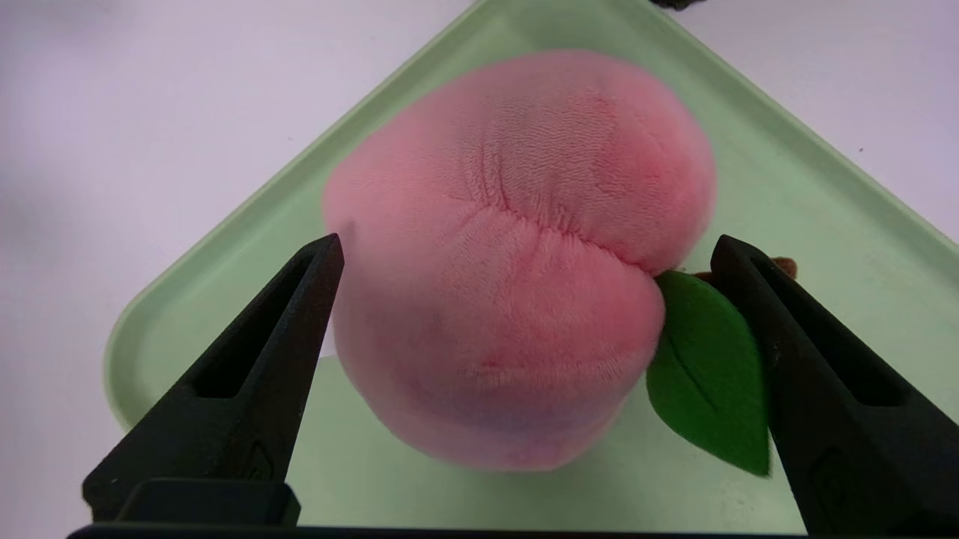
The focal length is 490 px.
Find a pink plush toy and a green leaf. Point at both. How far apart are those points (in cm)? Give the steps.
Pink plush toy: pixel (518, 203), depth ~ 10.3 cm
Green leaf: pixel (704, 376), depth ~ 10.7 cm
Difference in the image plane ~ 5.6 cm
Depth difference = 10.7 - 10.3 = 0.4 cm
Distance = sqrt(difference in the image plane**2 + depth difference**2) = sqrt(5.6**2 + 0.4**2) = 5.6 cm
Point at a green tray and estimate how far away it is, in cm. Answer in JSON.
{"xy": [804, 206], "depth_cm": 19.0}
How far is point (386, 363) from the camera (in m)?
0.112
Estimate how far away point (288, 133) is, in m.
0.216
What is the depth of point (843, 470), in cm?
7.0
